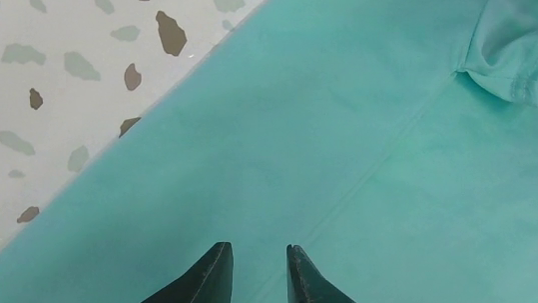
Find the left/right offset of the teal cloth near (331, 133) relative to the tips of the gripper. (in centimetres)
Right 4.1 centimetres
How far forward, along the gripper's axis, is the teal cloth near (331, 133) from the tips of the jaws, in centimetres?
About 10.5 centimetres
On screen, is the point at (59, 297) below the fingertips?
Yes
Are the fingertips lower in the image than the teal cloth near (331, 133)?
Yes
